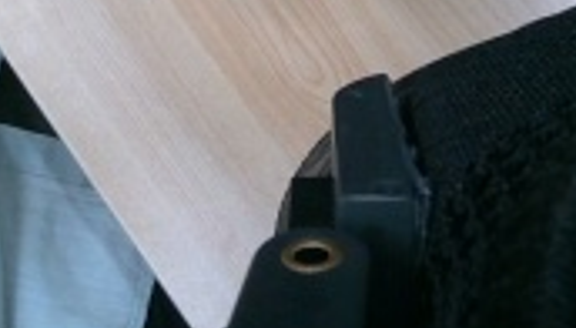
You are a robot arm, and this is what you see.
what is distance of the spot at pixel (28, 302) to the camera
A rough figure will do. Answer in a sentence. The camera is 16 in from the spot at pixel (28, 302).
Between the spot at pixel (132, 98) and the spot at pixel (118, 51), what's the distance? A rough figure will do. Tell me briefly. Looks like 1 in.
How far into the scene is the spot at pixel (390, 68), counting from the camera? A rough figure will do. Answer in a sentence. It's 14 in away.
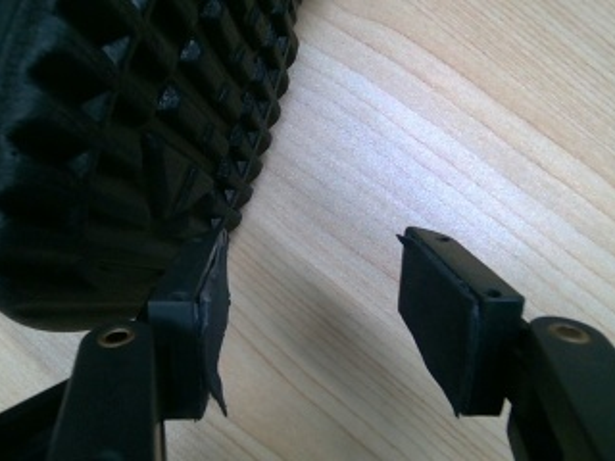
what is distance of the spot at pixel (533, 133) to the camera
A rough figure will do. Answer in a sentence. The camera is 6 in from the spot at pixel (533, 133).
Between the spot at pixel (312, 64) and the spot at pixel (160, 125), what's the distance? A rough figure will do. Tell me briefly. Looks like 3 in.
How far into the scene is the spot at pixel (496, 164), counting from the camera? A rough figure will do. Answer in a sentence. It's 6 in away.
